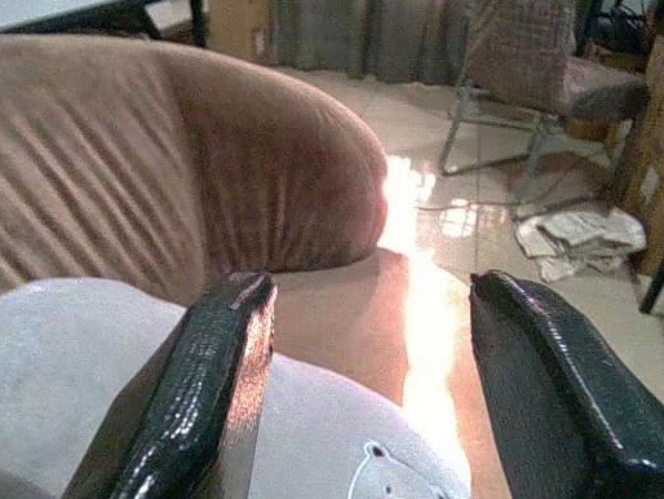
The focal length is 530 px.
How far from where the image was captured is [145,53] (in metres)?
0.704

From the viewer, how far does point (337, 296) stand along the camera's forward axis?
776mm

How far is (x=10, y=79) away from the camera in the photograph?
0.554 metres

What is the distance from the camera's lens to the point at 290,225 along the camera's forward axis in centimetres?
80.3

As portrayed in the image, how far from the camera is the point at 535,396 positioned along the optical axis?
7.5 cm

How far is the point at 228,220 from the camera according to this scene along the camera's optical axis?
29.89 inches

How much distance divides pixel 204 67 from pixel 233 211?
0.205 meters

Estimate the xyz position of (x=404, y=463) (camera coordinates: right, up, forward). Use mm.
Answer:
(51, -151, 373)

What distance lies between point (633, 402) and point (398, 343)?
62.8 cm

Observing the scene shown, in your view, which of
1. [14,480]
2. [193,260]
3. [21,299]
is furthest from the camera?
[193,260]

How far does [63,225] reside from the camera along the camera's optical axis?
555mm

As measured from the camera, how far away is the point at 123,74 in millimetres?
660

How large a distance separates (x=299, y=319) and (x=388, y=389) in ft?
0.561

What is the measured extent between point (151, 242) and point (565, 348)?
644mm

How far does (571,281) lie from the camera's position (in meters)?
1.443

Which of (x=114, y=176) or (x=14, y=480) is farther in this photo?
(x=114, y=176)

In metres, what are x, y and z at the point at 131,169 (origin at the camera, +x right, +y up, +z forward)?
(-0.246, 0.097, 0.642)

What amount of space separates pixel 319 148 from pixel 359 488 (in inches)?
21.15

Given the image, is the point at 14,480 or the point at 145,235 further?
the point at 145,235

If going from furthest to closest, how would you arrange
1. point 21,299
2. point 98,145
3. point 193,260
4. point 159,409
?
point 193,260, point 98,145, point 21,299, point 159,409

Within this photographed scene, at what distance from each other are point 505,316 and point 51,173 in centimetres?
57.8

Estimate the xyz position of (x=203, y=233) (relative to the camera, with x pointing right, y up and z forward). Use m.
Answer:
(-0.180, 0.022, 0.741)

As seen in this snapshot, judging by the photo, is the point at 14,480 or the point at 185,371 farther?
the point at 14,480
